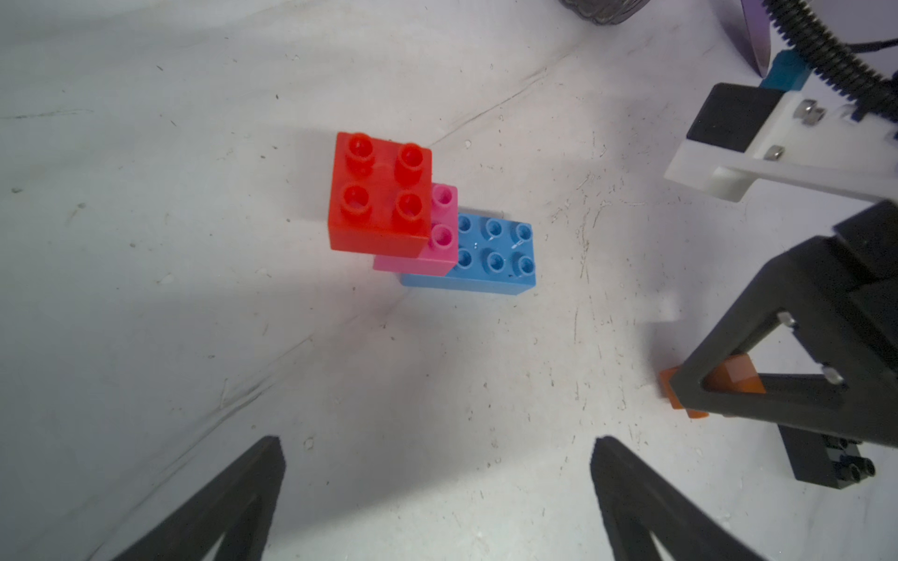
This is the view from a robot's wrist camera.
The planar move that aligns the end effector with the pink brick at 438,258 is 0.1 inches left and 1.6 inches up.
The forward distance from the fingertips along the tool axis to the pink brick at 438,258 is 1.9 inches.
